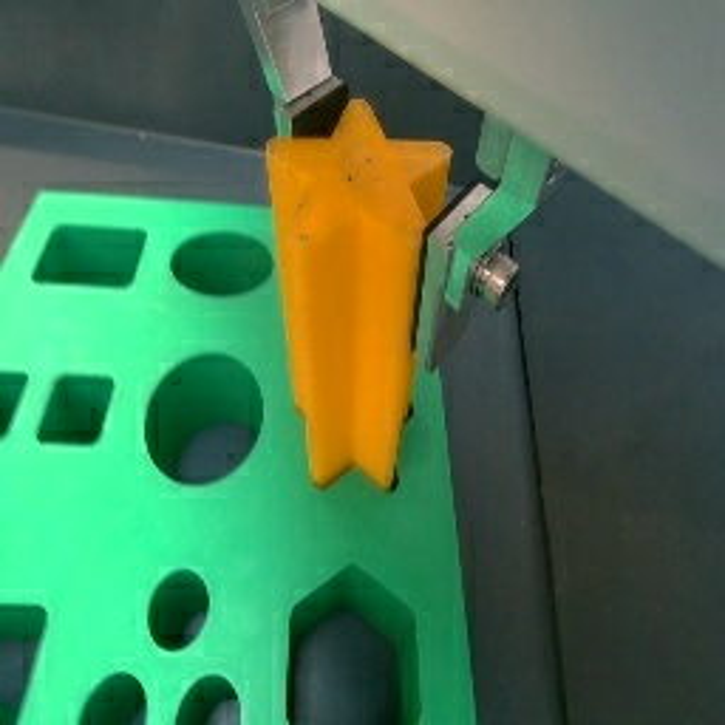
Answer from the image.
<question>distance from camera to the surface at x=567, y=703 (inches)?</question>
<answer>roughly 8.0 in</answer>
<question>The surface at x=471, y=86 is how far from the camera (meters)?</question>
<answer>roughly 0.076 m</answer>
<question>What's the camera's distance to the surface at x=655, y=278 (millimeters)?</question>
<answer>roughly 245 mm</answer>
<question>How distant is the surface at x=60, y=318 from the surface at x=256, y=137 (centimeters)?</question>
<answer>roughly 21.0 cm</answer>
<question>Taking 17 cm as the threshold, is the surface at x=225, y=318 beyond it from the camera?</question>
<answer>yes</answer>
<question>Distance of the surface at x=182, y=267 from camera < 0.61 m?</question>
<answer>yes</answer>
